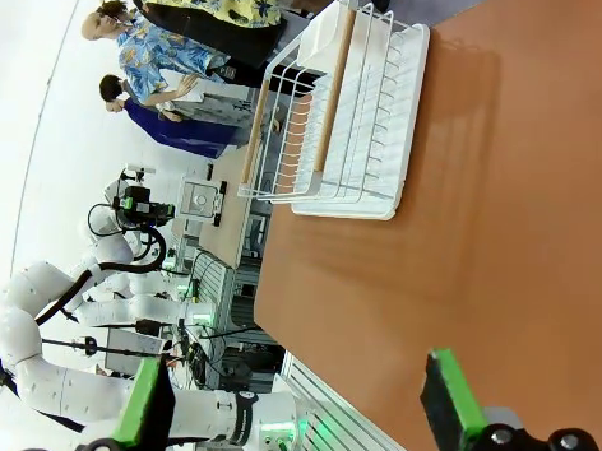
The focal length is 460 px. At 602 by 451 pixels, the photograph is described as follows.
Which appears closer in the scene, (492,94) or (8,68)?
(492,94)

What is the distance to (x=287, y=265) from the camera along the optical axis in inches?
39.93

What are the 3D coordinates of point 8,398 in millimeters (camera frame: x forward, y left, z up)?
(4207, 3333, -1906)

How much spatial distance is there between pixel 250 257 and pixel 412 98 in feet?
5.24

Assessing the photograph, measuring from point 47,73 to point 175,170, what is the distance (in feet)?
6.45

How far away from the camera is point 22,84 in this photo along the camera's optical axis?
14.700 ft

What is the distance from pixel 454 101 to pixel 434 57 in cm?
10.2

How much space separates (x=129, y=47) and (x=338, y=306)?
194.5 cm

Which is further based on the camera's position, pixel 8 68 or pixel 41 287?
pixel 8 68

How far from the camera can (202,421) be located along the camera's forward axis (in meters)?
0.91

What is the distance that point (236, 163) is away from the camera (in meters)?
2.41

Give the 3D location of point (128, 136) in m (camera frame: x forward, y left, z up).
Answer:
(5.044, 2.007, 1.049)

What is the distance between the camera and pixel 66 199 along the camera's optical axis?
194.77 inches

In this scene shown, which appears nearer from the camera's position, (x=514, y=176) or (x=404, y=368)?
(x=514, y=176)

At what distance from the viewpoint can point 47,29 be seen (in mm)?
4452

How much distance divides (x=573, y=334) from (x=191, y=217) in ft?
7.52

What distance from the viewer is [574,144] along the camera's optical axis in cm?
38.2

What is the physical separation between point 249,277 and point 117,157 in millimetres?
3706

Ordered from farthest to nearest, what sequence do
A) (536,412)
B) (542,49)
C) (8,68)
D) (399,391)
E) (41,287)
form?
(8,68)
(41,287)
(399,391)
(542,49)
(536,412)

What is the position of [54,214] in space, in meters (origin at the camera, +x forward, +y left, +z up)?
(4.920, 2.922, 0.161)

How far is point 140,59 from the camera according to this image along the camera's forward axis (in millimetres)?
2122

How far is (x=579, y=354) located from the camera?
33.6 cm

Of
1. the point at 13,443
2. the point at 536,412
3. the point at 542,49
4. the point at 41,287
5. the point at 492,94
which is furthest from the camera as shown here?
the point at 13,443
